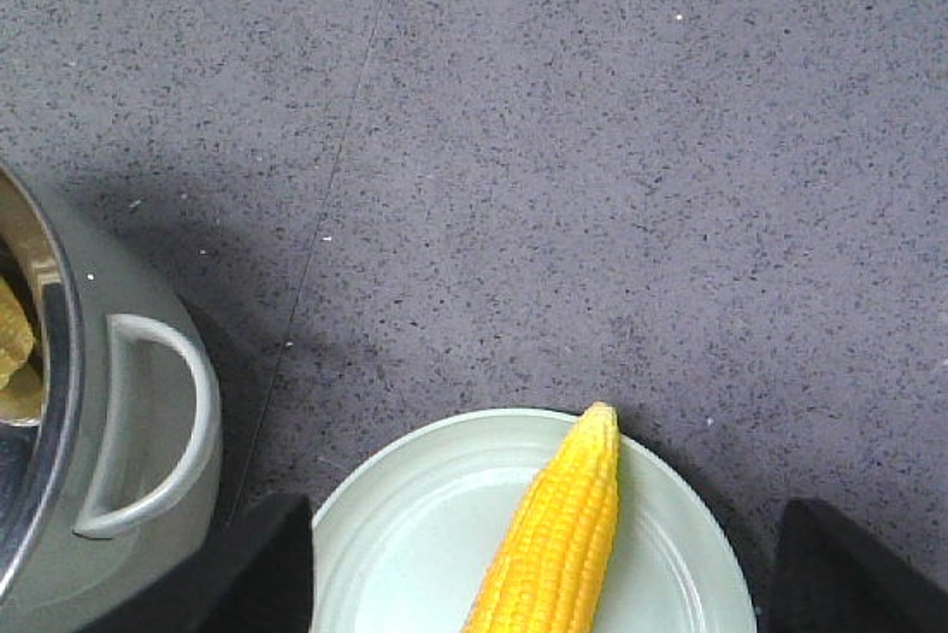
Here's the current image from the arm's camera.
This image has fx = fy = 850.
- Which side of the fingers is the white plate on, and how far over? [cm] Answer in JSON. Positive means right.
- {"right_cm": -6.0}
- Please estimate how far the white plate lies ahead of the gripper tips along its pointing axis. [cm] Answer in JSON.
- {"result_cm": 21.9}
